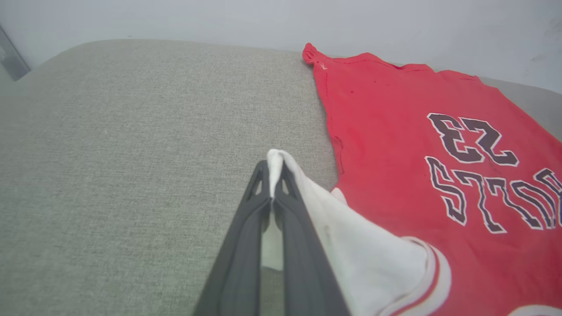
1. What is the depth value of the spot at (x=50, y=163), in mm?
177
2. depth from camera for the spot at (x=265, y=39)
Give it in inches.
21
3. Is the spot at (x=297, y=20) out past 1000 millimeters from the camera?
no
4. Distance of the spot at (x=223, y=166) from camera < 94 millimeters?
no
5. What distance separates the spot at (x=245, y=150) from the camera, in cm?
20
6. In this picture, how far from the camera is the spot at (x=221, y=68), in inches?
12
